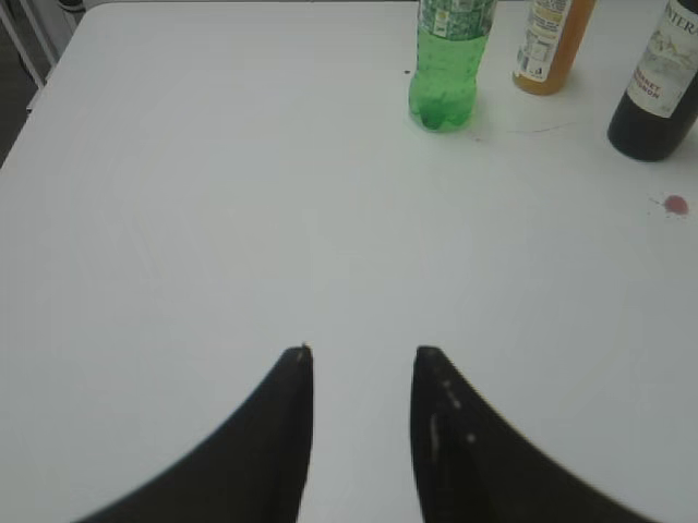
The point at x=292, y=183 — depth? 41.2 centimeters
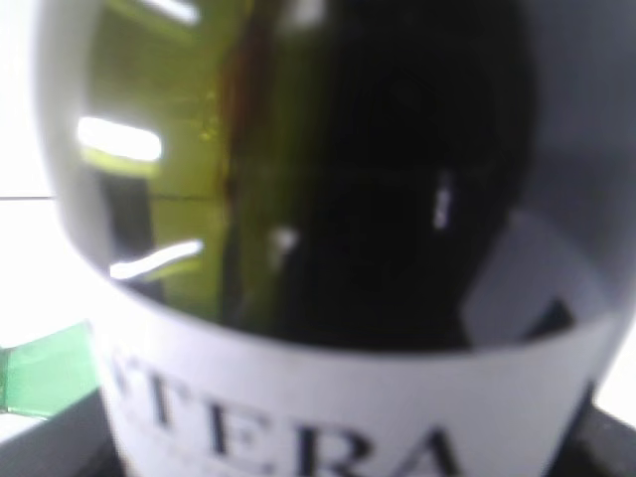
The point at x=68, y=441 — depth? 6.9 centimeters
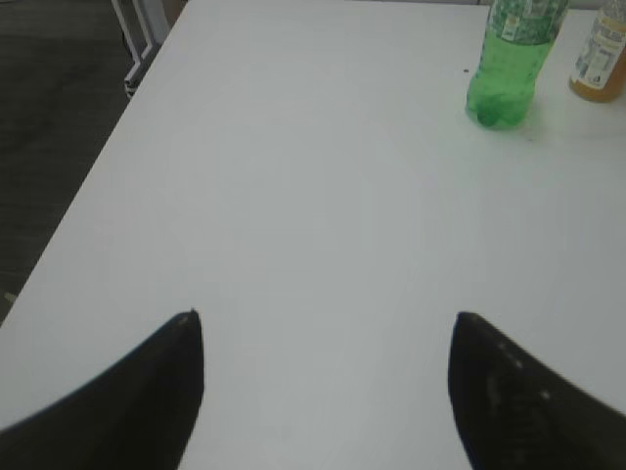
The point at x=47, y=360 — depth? 34.5 centimeters
